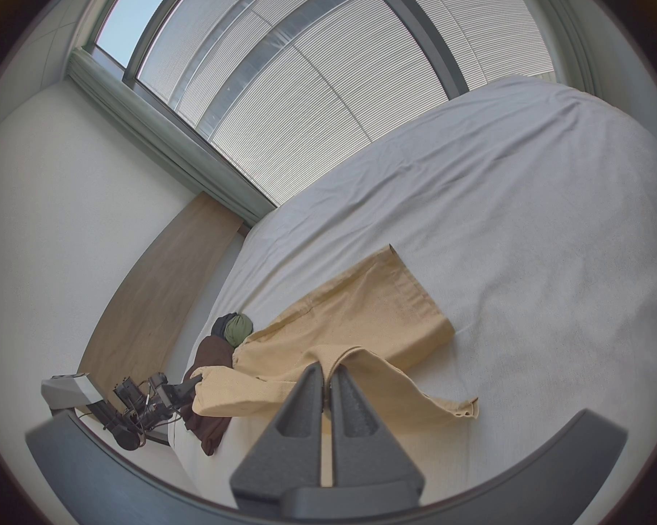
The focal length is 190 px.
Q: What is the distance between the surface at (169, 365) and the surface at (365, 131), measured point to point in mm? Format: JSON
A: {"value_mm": 1652}
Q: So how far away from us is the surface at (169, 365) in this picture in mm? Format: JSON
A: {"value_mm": 671}
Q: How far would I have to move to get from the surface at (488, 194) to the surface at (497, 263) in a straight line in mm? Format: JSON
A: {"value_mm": 156}
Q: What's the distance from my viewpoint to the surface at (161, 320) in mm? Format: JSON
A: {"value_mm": 718}
